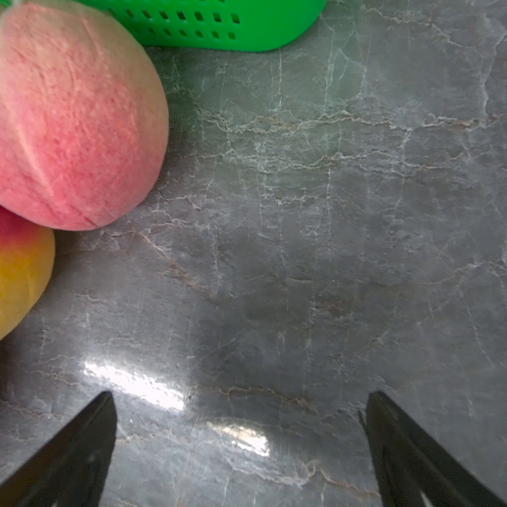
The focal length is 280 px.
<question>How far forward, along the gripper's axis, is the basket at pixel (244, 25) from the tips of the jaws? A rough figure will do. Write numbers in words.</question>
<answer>Eight centimetres.</answer>
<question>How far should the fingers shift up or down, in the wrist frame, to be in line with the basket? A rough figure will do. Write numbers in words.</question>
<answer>Up by eleven centimetres.</answer>
